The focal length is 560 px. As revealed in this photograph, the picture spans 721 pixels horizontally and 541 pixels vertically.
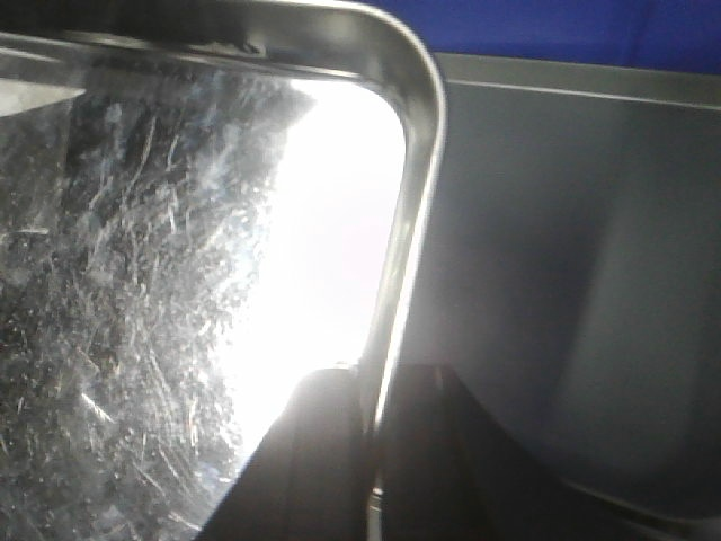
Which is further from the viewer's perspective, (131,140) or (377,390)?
(131,140)

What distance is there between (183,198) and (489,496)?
4.71 inches

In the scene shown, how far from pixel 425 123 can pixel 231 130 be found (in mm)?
55

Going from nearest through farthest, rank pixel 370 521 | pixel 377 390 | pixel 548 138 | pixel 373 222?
pixel 370 521 < pixel 377 390 < pixel 373 222 < pixel 548 138

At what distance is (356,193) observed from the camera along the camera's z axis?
0.485ft

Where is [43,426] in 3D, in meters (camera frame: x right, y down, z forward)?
(-0.088, 0.049, 0.157)

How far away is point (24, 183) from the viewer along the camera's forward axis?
165 millimetres

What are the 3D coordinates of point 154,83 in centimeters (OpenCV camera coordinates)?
(-5.9, -4.8, 16.1)

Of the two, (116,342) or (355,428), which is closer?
(355,428)

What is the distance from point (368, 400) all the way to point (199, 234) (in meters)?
0.07

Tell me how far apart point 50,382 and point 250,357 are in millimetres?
59

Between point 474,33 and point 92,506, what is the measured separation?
294 millimetres

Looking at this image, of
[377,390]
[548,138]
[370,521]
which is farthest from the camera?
[548,138]

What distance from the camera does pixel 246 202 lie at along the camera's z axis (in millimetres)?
153

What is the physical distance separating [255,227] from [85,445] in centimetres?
7.6

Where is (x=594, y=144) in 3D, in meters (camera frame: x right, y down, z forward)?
(0.118, -0.053, 0.281)

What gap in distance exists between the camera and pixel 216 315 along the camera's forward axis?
0.15 meters

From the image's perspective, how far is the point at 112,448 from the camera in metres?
0.15

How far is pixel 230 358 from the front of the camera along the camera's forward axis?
0.488ft

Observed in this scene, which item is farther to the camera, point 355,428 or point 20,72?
point 20,72

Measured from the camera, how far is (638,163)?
0.890 feet

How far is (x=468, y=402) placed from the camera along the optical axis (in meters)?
0.09

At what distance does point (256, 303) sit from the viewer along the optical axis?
0.15 m
